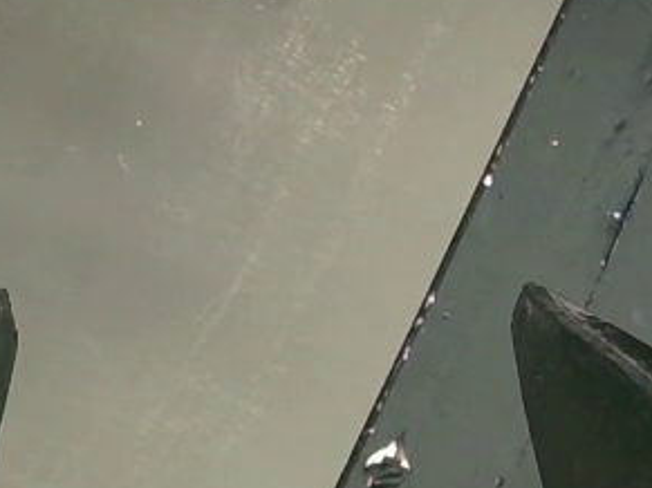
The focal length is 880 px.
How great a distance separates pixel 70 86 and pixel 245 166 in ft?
0.235

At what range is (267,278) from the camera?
335mm

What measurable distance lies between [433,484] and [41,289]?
6.68 inches

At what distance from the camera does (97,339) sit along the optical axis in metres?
0.318

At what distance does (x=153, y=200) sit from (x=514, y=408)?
0.547 feet

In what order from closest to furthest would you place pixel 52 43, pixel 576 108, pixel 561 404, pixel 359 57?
1. pixel 561 404
2. pixel 52 43
3. pixel 359 57
4. pixel 576 108

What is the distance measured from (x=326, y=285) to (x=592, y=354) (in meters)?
0.228

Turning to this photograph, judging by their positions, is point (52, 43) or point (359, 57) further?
point (359, 57)

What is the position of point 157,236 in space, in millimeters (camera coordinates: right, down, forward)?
(-63, -3, 323)

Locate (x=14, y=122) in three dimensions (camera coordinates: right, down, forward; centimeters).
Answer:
(-11.3, -4.4, 30.8)

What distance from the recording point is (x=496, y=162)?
0.360 m

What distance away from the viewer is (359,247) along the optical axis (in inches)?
13.60

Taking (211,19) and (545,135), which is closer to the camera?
(211,19)

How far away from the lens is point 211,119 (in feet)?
1.077

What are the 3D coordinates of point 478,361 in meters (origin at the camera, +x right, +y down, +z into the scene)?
(0.060, 0.047, 0.358)

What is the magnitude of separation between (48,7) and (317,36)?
0.337 ft

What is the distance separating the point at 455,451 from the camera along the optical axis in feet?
1.167

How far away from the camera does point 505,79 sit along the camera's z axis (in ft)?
1.187

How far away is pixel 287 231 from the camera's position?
0.337 metres

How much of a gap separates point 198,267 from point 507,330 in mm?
128

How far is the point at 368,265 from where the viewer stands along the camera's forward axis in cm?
34.7

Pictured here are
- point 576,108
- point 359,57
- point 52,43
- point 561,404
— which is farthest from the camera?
point 576,108
